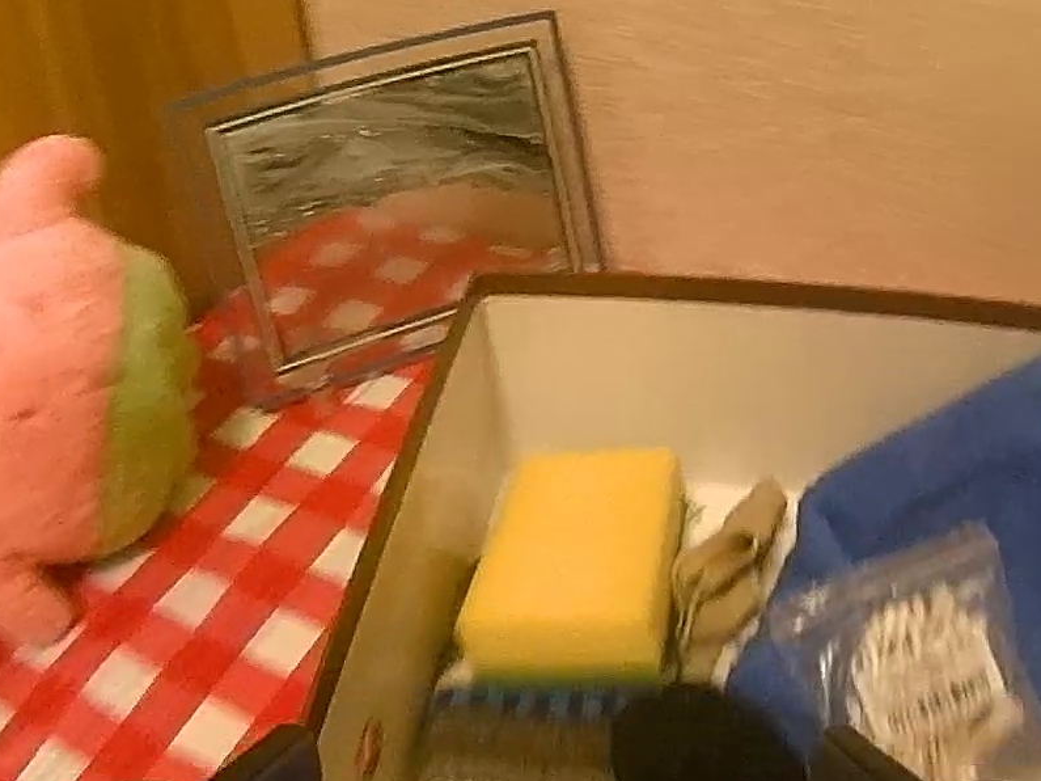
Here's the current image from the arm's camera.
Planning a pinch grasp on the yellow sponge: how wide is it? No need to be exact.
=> 0.07 m
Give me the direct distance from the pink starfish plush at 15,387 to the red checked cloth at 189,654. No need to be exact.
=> 0.14 m
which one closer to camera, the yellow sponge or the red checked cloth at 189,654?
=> the yellow sponge
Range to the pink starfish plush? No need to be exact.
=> 0.36 m
